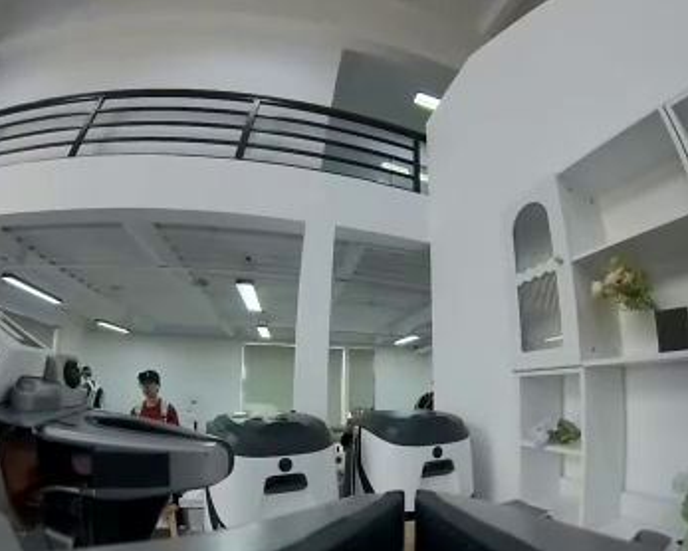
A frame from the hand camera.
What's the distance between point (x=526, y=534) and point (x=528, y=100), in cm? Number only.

189.0

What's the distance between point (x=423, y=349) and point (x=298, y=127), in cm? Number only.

434.6

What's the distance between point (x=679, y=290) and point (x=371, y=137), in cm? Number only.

272.9

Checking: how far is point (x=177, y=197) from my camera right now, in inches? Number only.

84.1

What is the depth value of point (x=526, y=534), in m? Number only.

0.049

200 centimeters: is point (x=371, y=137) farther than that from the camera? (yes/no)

Yes

